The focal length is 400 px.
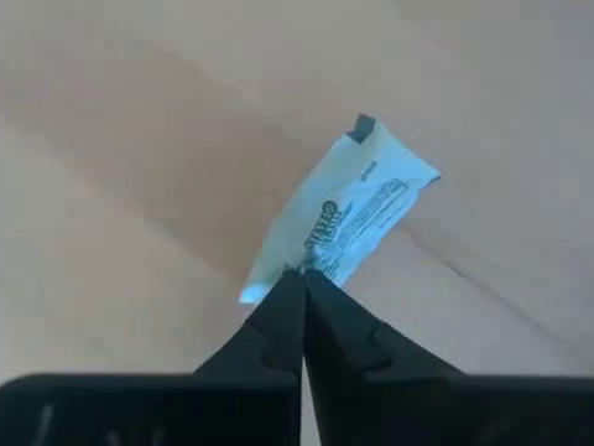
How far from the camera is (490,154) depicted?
0.123 m

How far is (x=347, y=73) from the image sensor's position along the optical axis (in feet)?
0.384

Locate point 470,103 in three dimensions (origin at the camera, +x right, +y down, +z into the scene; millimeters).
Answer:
(50, -35, 119)

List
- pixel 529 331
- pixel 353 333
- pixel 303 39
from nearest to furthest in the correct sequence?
pixel 353 333, pixel 303 39, pixel 529 331

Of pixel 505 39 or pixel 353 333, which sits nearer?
pixel 353 333

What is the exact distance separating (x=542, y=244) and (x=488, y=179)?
28mm

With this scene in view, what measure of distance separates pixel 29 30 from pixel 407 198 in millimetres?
122

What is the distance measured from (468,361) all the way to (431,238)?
1.77 inches

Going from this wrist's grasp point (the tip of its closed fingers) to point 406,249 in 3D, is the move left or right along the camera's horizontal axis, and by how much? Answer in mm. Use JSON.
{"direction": "right", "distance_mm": 33}

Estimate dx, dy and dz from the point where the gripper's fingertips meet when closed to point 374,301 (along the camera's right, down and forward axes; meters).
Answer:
(0.024, 0.008, 0.023)

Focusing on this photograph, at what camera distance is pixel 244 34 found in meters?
0.114

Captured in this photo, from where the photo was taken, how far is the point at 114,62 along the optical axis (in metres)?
0.115

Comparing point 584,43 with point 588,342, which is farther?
point 588,342

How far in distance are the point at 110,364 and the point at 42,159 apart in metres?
0.075

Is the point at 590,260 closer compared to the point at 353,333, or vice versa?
the point at 353,333

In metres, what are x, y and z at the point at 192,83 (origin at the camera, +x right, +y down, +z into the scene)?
(-0.031, -0.042, 0.117)

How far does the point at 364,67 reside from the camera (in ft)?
0.383

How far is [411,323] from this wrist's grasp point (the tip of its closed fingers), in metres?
0.047

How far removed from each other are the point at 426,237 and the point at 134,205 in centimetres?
9.3

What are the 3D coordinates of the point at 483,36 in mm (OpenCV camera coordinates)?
(52, -52, 115)

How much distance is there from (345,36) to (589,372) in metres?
0.134

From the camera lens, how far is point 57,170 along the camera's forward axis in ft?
0.400

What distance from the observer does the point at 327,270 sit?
112 millimetres

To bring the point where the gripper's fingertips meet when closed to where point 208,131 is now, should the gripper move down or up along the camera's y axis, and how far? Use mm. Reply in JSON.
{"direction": "up", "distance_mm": 46}

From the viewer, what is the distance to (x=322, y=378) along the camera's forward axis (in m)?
0.080

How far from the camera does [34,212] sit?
125 millimetres

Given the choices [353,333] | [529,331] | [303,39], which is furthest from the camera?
[529,331]
